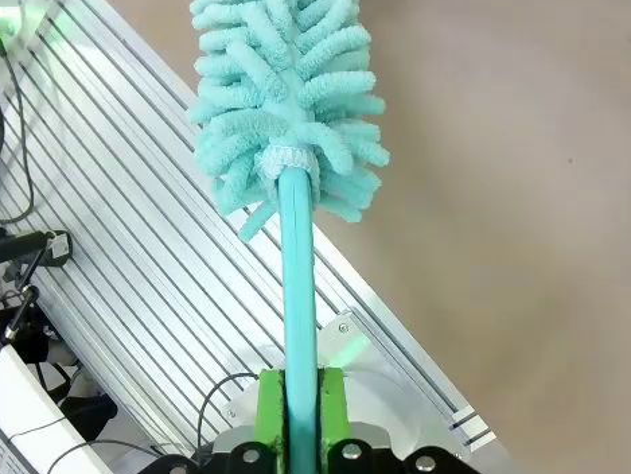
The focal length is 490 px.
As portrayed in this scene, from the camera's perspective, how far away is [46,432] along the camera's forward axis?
62.0 cm

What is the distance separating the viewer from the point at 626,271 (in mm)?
311

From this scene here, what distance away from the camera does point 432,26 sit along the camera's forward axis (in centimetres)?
31.9

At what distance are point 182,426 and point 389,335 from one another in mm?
351

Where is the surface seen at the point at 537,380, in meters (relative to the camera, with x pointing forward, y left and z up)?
(0.350, -0.179, -0.112)

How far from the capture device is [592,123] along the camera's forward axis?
0.299 metres

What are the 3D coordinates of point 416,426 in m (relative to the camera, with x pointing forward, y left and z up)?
(0.519, -0.118, -0.214)

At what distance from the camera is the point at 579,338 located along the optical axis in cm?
33.3

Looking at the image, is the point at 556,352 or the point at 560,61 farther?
the point at 556,352

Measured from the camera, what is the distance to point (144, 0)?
382 mm

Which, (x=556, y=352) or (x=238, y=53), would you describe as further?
(x=556, y=352)

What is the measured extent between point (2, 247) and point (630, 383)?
632mm

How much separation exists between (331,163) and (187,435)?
24.93 inches

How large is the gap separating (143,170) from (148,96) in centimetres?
9.4

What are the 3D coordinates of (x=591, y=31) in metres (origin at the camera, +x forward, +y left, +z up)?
(0.284, -0.197, 0.145)

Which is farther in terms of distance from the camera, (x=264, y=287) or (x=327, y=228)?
(x=264, y=287)

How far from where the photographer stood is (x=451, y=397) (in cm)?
51.0

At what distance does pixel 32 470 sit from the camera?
0.659 metres

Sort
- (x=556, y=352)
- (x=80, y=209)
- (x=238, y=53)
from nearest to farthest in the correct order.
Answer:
(x=238, y=53), (x=556, y=352), (x=80, y=209)

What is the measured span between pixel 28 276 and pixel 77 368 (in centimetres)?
87.5

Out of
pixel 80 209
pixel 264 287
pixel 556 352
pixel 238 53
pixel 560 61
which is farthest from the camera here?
pixel 80 209

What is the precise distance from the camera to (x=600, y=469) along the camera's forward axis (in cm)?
34.4

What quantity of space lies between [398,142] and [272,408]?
0.861ft
